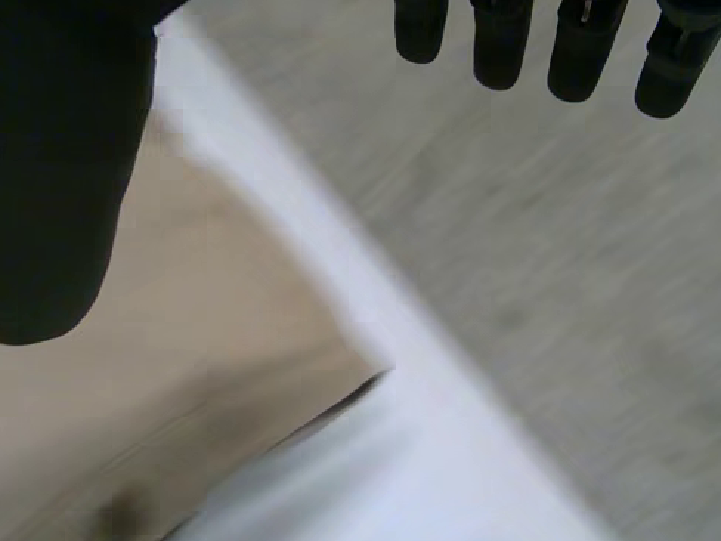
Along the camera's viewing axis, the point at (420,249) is 65.2 cm out.
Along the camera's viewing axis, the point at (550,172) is 57.9 cm out.
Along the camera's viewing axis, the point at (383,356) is 48.8 cm out.
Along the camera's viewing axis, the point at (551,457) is 58.8 cm out.
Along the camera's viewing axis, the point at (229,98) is 67.1 cm out.
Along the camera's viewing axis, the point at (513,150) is 59.7 cm out.
